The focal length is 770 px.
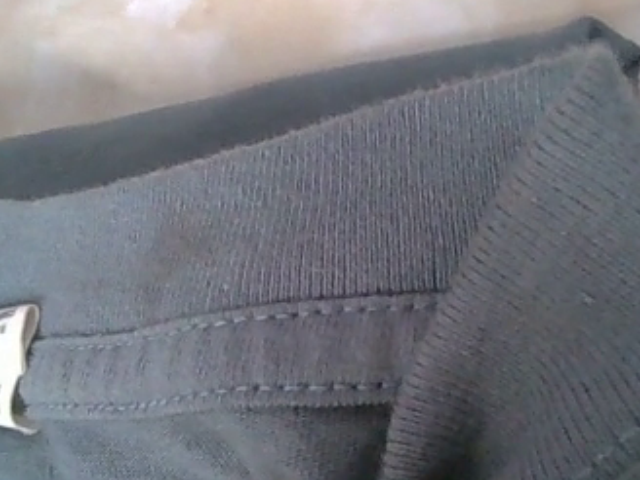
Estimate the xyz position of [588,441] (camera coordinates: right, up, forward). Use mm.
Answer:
(22, -17, 61)

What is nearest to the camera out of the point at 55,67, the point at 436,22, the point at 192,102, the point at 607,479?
the point at 607,479

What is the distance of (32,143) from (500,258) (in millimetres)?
182

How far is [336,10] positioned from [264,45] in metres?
0.021

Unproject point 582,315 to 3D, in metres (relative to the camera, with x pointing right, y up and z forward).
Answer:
(0.023, -0.007, 0.066)

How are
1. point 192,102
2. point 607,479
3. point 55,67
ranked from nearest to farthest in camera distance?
1. point 607,479
2. point 192,102
3. point 55,67

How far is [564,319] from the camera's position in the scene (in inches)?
2.61

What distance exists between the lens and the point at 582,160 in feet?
0.225

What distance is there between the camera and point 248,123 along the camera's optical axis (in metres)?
0.196

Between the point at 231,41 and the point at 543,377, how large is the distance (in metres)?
0.159

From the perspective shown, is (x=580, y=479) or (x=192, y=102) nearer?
(x=580, y=479)

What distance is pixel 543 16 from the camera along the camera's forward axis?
0.174 m

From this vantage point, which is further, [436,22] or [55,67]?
[55,67]

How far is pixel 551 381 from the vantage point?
66 mm

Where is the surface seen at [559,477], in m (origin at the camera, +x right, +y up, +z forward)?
(0.020, -0.019, 0.061)

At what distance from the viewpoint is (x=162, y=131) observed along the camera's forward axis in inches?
8.09

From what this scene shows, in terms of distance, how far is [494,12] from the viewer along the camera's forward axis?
17.9 cm

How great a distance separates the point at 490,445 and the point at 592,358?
12 mm

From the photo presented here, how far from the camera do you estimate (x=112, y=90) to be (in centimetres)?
21.8

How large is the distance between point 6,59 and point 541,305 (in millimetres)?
211

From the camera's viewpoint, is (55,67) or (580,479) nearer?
(580,479)

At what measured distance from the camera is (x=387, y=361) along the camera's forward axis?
0.075 meters

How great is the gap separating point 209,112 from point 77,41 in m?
0.053
